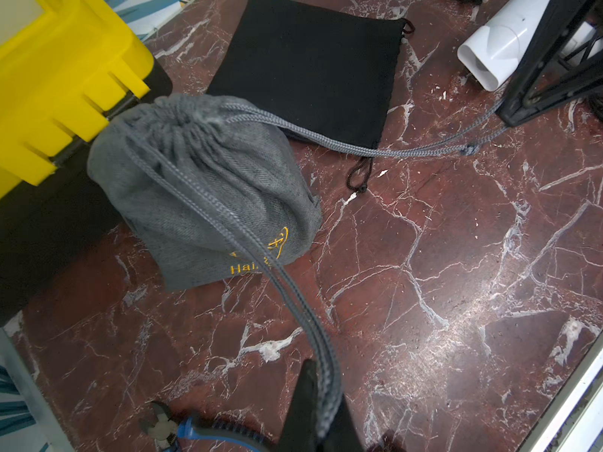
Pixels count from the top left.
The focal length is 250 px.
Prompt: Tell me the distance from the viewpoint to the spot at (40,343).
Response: about 13 inches

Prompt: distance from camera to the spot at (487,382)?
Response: about 11 inches

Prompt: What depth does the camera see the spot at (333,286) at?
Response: about 12 inches

